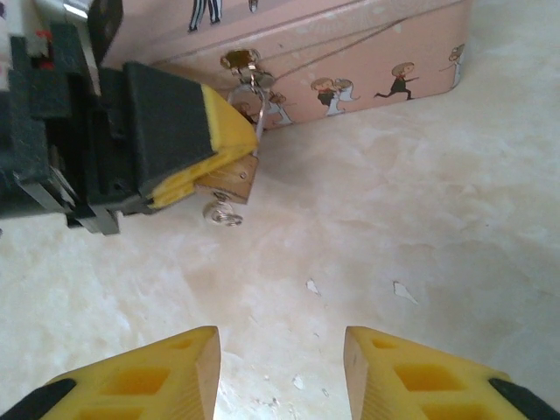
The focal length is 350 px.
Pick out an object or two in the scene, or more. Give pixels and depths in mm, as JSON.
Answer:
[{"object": "small brass padlock", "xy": [236, 179], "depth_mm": 180}, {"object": "small silvery key", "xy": [220, 212], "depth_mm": 184}]

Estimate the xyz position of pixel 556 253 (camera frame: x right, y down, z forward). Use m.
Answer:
(0.141, 0.020, 0.173)

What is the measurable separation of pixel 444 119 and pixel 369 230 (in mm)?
86

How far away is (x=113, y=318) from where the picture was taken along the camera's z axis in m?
0.254

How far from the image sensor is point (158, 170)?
5.72 inches

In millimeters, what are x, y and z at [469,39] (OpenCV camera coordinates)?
(127, -117, 229)

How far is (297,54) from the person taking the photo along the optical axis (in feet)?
0.601

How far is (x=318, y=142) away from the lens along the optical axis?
243 mm

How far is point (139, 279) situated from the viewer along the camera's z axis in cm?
25.7

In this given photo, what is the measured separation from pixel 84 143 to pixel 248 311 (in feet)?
0.443

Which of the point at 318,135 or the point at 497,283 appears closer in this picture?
the point at 497,283

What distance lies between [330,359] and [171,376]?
14.6 centimetres

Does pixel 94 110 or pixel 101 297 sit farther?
pixel 101 297

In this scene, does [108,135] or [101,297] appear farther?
[101,297]

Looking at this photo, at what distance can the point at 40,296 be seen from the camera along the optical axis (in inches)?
11.29

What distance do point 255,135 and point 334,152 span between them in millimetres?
63

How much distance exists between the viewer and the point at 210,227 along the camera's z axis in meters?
0.251

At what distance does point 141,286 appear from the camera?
255mm
